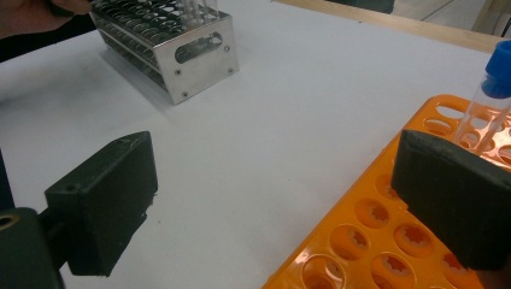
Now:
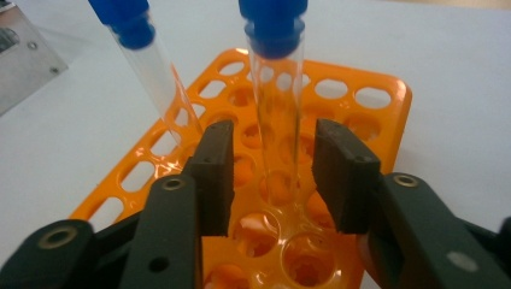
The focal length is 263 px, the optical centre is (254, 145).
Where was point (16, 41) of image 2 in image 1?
[220, 43]
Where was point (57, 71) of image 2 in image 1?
[231, 72]
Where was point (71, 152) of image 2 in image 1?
[257, 144]
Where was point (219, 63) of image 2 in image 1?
[435, 104]
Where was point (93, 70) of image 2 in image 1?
[262, 77]
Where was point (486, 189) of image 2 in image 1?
out of view
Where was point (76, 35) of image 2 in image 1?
[240, 43]
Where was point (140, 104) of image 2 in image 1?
[315, 117]
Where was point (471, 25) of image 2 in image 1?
out of view
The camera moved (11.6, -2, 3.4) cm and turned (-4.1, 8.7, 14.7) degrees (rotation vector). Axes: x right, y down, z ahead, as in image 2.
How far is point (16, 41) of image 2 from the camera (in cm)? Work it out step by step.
Match in image 1: (220, 43)
Lens distortion: small
With the camera's turn undone = (220, 43) rotated by (4.1, -8.7, -14.7) degrees = (147, 35)
Parallax in x = 147 - 16 = 131 px
Pixels from centre = 147 - 254 = -107 px
Depth = (focal length * move right - pixels from centre * move ahead) / parallax = (263 * 11.6 - (-107) * 3.4) / 131 = (3050.8 - (-363.8)) / 131 = 3414.6 / 131 = 26.1 cm
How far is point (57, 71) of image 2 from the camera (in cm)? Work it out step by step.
Match in image 1: (231, 72)
Lens distortion: small
With the camera's turn undone = (231, 72) rotated by (4.1, -8.7, -14.7) degrees = (168, 63)
Parallax in x = 168 - 57 = 111 px
Pixels from centre = 168 - 254 = -86 px
Depth = (focal length * move right - pixels from centre * move ahead) / parallax = (263 * 11.6 - (-86) * 3.4) / 111 = (3050.8 - (-292.4)) / 111 = 3343.2 / 111 = 30.1 cm
